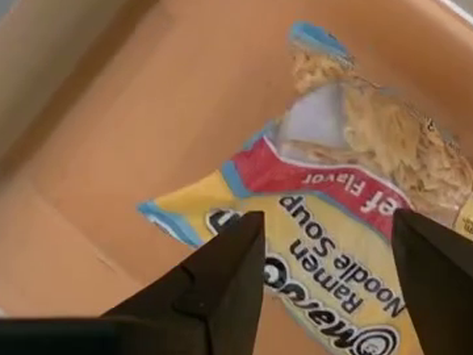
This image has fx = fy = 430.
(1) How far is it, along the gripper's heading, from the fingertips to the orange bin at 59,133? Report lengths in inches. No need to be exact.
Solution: approx. 4 inches
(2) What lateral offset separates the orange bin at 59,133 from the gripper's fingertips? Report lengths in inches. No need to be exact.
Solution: left by 5 inches
